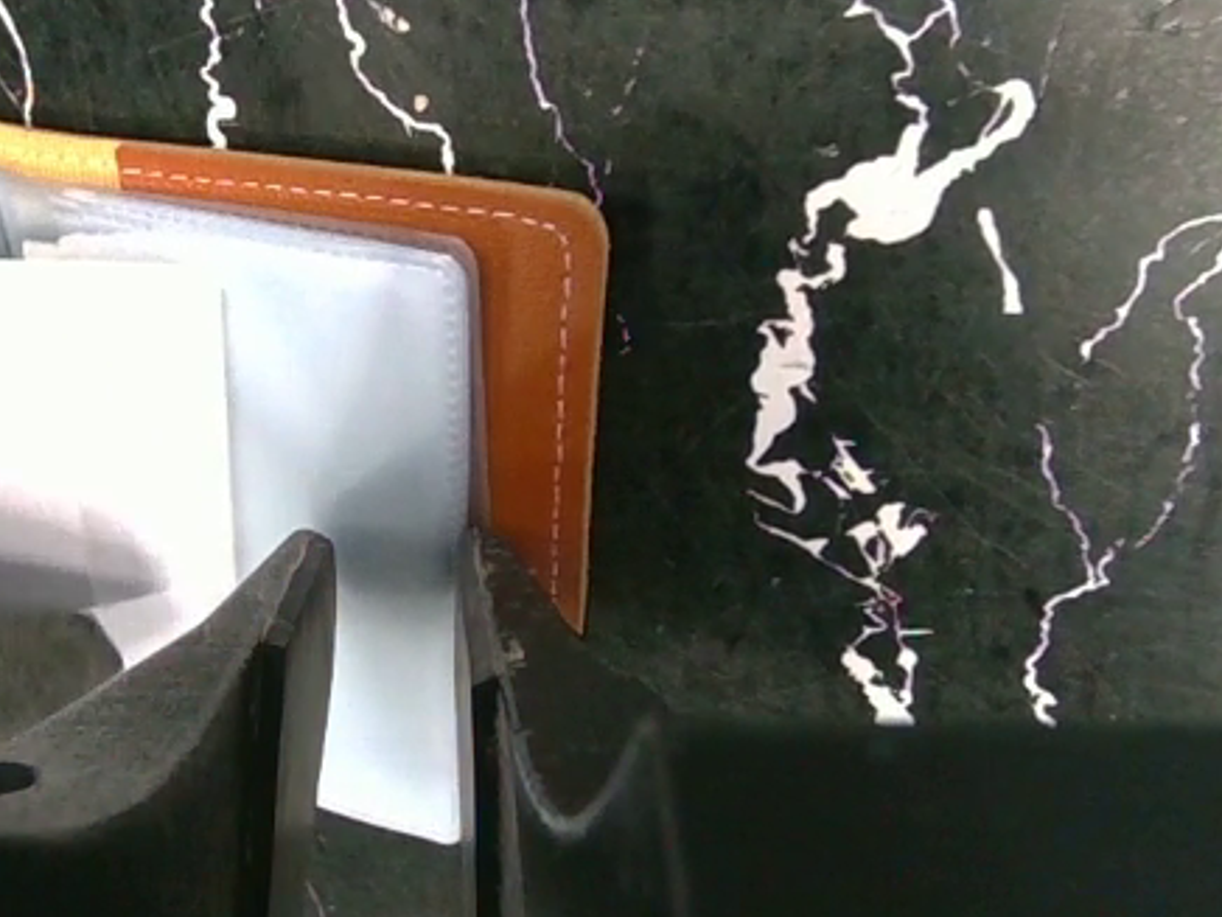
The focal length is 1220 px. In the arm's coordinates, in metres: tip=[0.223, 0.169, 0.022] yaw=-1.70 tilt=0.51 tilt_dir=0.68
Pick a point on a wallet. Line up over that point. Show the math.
Wallet: pixel (533, 231)
Where the gripper would land: (391, 551)
Error right in the picture ≈ 0.015 m
Error up in the picture ≈ 0.041 m
Picture right, in the arm's axes = (cos(yaw), sin(yaw)) = (cos(-1.70), sin(-1.70)) = (-0.129, -0.992)
Picture up, in the arm's axes = (-sin(yaw), cos(yaw)) = (0.992, -0.129)
Move = error right × picture right + error up × picture up = 0.015 × (-0.129, -0.992) + 0.041 × (0.992, -0.129) = (0.039, -0.020) m
Goal = tip + move = (0.223, 0.169) + (0.039, -0.020) = (0.262, 0.149) m
Length of the move = √(0.039² + (-0.020)²) = 0.044 m
Lined up to begin with (within 0.02 m)? 0.044 ≥ 0.02, so no
